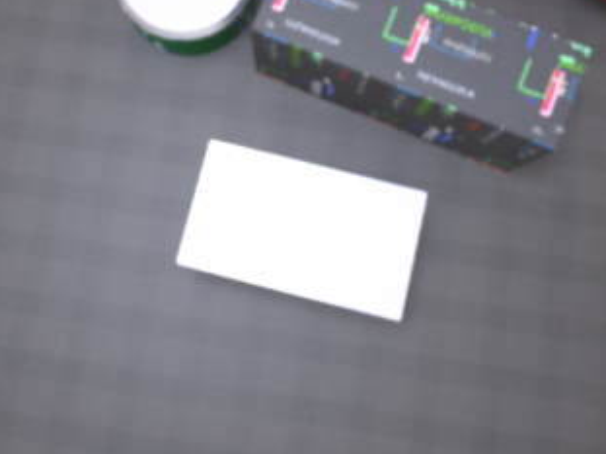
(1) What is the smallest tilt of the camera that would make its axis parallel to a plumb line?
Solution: 5°
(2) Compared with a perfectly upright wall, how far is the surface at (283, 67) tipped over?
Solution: 0°
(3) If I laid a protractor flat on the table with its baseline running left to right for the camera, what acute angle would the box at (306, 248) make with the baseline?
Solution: 14°
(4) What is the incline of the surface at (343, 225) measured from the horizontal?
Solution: 0°
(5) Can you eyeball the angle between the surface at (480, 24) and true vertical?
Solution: 90°
